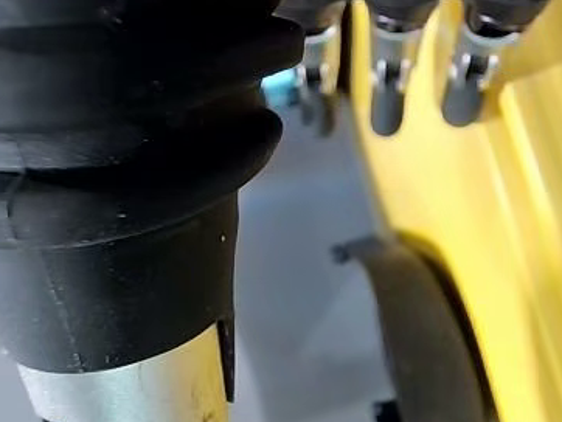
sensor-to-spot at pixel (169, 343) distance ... 80 mm
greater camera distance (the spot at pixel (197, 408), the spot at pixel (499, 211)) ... the spot at pixel (499, 211)
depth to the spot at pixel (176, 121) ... 62 mm
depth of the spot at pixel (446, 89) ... 147 mm
